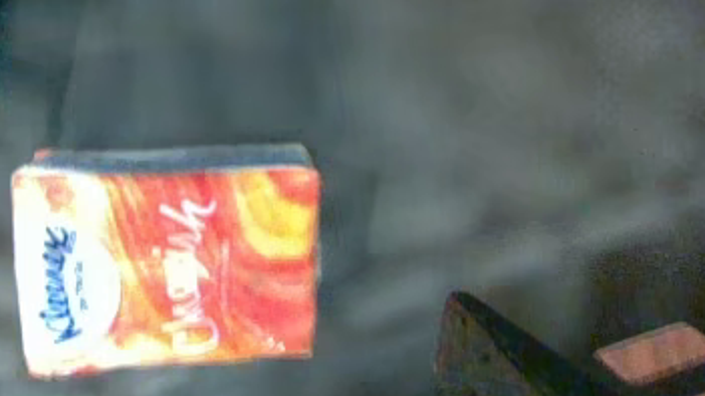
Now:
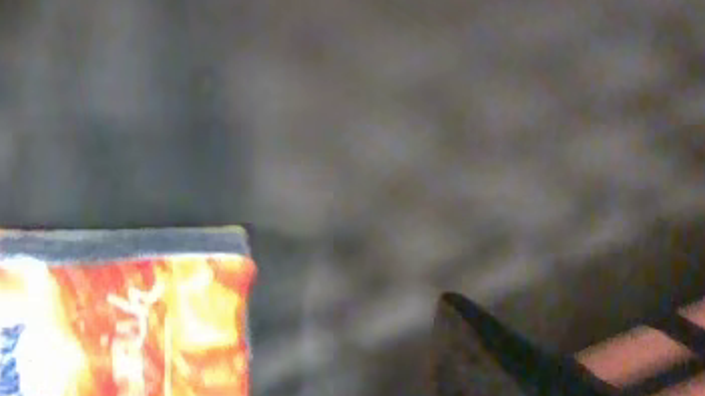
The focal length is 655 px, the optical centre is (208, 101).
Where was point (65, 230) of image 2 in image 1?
[162, 147]
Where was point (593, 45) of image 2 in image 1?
out of view
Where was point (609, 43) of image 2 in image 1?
out of view
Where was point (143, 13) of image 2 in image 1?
out of view
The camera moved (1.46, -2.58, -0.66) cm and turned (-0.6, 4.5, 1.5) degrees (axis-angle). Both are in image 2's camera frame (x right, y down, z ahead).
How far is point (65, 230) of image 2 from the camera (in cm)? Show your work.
Same point in image 1: (162, 147)
Lens distortion: small
With the camera's turn undone = (162, 147) rotated by (0.6, -4.5, -1.5) degrees = (111, 142)
Disparity in y = 142 - 230 = -88 px
Pixels from centre = 142 - 101 = 41 px
Depth = (focal length · move down - pixels from centre · move ahead) / disparity = (655 · (-2.58) - 41 · (-0.66)) / (-88) = (-1689.9 - (-27.06)) / (-88) = -1662.84 / (-88) = 18.9 cm
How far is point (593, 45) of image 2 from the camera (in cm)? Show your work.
Same point in image 1: out of view, so can't triangulate
Depth ≈ 20.2 cm
